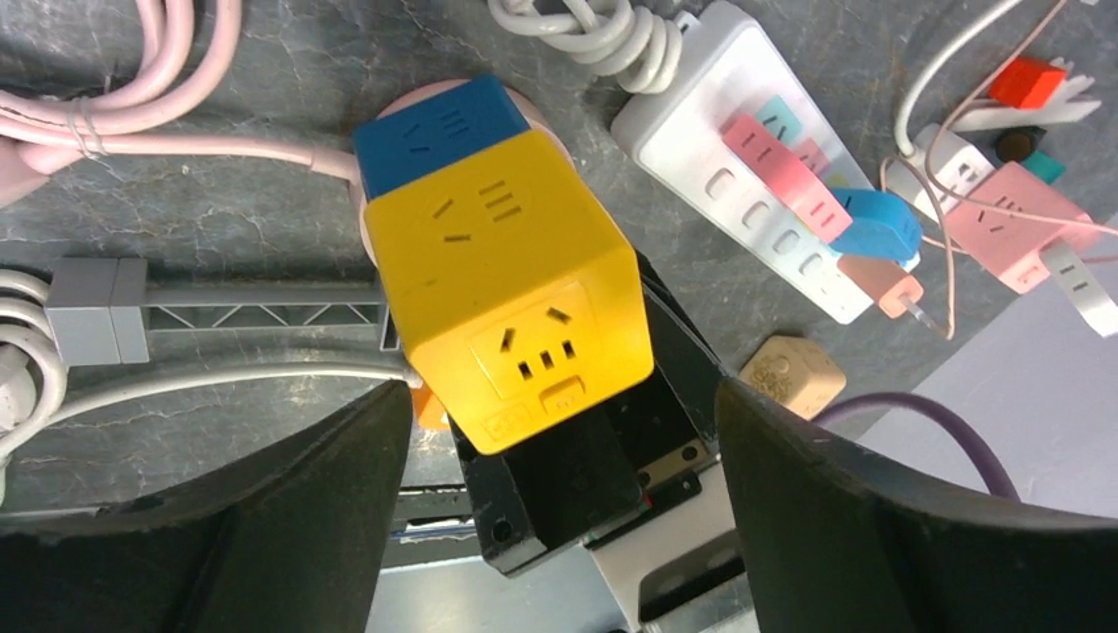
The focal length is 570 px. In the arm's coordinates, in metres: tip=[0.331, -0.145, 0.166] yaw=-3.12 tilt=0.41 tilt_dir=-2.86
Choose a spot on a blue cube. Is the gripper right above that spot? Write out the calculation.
Blue cube: at (409, 144)
Going straight down, the gripper lands at: (550, 372)
Error right in the image ≈ -0.014 m
Error up in the image ≈ 0.023 m
Image right, in the arm's axes = (cos(yaw), sin(yaw)) = (cos(-3.12), sin(-3.12)) = (-1.000, -0.022)
Image up, in the arm's axes = (-sin(yaw), cos(yaw)) = (0.022, -1.000)
Move = error right × image right + error up × image up = -0.014 × (-1.000, -0.022) + 0.023 × (0.022, -1.000) = (0.015, -0.023) m
New position = tip + move = (0.331, -0.145) + (0.015, -0.023) = (0.346, -0.168) m
Distance to move = √(0.015² + (-0.023)²) = 0.027 m
Lined up (within 0.02 m)? 0.027 ≥ 0.02, so no
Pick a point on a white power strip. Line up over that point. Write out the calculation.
White power strip: at (735, 79)
Going straight down, the gripper lands at: (550, 372)
Error right in the image ≈ 0.137 m
Error up in the image ≈ 0.014 m
Image right, in the arm's axes = (cos(yaw), sin(yaw)) = (cos(-3.12), sin(-3.12)) = (-1.000, -0.022)
Image up, in the arm's axes = (-sin(yaw), cos(yaw)) = (0.022, -1.000)
Move = error right × image right + error up × image up = 0.137 × (-1.000, -0.022) + 0.014 × (0.022, -1.000) = (-0.137, -0.017) m
New position = tip + move = (0.331, -0.145) + (-0.137, -0.017) = (0.194, -0.162) m
Distance to move = √((-0.137)² + (-0.017)²) = 0.138 m
Lined up before the move (within 0.02 m)? 0.138 ≥ 0.02, so no
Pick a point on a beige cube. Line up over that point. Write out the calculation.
Beige cube: at (790, 369)
Going straight down, the gripper lands at: (550, 372)
Error right in the image ≈ 0.257 m
Error up in the image ≈ -0.245 m
Image right, in the arm's axes = (cos(yaw), sin(yaw)) = (cos(-3.12), sin(-3.12)) = (-1.000, -0.022)
Image up, in the arm's axes = (-sin(yaw), cos(yaw)) = (0.022, -1.000)
Move = error right × image right + error up × image up = 0.257 × (-1.000, -0.022) + (-0.245) × (0.022, -1.000) = (-0.262, 0.239) m
New position = tip + move = (0.331, -0.145) + (-0.262, 0.239) = (0.069, 0.094) m
Distance to move = √((-0.262)² + 0.239²) = 0.355 m
Lined up before the move (within 0.02 m)? 0.355 ≥ 0.02, so no
